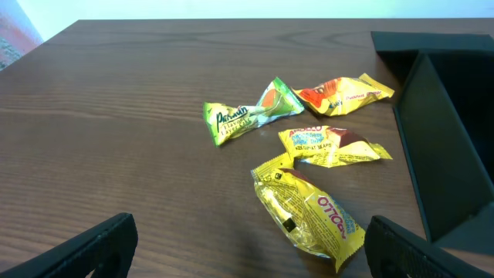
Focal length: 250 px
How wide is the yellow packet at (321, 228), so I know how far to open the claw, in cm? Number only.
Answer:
4.9
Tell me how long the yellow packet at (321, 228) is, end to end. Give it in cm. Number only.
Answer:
10.4
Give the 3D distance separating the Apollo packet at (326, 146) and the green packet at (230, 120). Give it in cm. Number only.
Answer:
11.2
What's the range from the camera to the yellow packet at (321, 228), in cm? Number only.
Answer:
19.9
